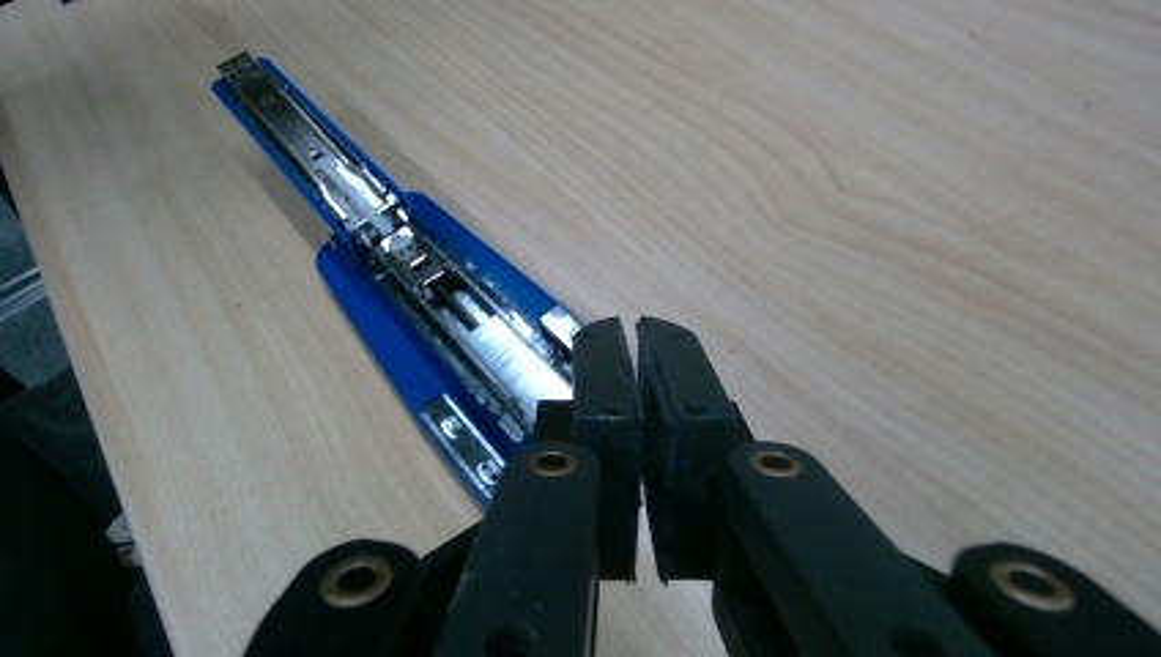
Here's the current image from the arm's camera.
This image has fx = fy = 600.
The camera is 166 millimetres above the table.
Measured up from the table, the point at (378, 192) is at 32 millimetres.
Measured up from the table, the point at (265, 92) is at 37 millimetres.
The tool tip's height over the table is 67 millimetres.
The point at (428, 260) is 30 millimetres above the table.
